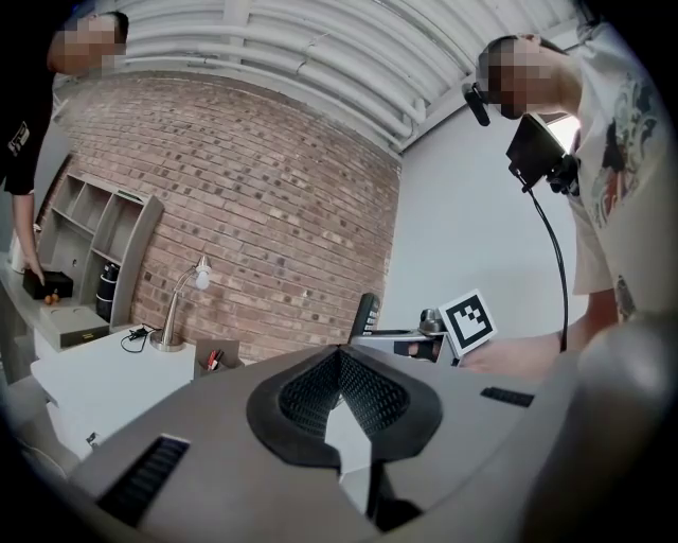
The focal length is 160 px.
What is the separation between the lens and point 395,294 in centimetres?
100.7

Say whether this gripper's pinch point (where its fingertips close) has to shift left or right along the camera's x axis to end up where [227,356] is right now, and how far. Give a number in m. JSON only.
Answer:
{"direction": "left", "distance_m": 0.386}

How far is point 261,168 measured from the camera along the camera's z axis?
77.1cm

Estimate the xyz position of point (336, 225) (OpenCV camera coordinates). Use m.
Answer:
(-0.020, -0.274, 0.957)

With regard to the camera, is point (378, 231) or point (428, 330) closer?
point (428, 330)

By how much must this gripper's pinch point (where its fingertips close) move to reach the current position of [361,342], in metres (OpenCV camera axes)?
(0.021, 0.039, 0.085)

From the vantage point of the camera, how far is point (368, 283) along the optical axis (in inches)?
40.26

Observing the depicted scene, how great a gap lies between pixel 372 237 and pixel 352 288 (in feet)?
1.279

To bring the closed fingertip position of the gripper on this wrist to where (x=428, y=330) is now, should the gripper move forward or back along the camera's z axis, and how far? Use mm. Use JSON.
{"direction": "forward", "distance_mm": 81}

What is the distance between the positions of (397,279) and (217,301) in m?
1.037

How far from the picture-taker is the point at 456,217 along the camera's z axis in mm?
808

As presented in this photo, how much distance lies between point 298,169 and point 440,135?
1300 millimetres

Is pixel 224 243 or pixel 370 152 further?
pixel 370 152

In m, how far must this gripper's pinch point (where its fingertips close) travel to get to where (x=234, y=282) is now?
0.760

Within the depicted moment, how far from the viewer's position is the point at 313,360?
0.087 m

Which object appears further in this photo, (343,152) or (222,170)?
(343,152)

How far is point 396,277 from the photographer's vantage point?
1.046 meters

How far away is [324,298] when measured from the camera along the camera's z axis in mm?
879

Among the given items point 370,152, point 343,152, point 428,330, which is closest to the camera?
point 428,330

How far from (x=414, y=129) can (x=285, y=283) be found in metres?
1.534

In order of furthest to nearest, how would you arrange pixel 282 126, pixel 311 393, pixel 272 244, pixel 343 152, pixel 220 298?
pixel 343 152, pixel 282 126, pixel 272 244, pixel 220 298, pixel 311 393

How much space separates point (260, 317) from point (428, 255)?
1.000 m

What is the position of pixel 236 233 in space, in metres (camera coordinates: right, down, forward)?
(-0.504, -0.179, 0.699)

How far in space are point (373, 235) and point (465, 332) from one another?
0.980 metres

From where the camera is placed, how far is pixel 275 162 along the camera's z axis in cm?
81.2

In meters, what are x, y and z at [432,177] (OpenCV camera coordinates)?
(0.708, -0.705, 1.020)

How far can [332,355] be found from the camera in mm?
96
